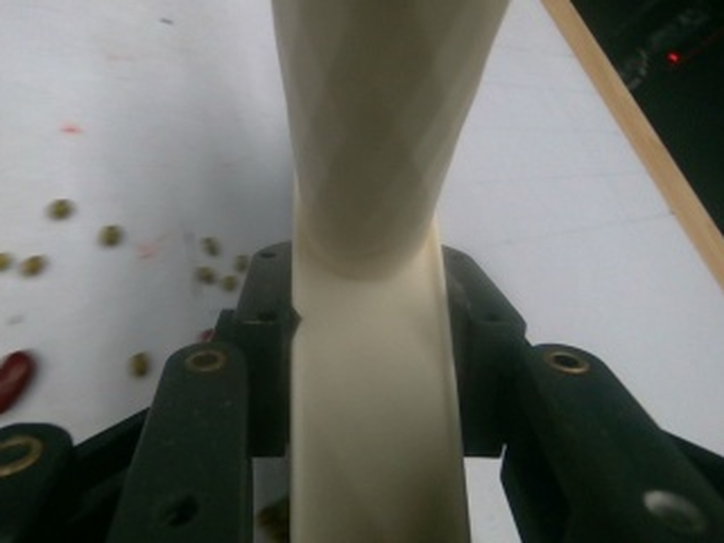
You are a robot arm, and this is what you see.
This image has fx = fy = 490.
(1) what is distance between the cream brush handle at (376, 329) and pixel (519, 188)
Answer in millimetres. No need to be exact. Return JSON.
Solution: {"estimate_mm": 174}
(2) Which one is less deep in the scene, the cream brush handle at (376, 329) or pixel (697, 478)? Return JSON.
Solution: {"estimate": "pixel (697, 478)"}
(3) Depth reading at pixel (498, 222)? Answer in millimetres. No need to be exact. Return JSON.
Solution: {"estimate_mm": 219}
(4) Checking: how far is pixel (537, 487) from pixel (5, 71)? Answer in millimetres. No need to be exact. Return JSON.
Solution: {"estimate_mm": 168}
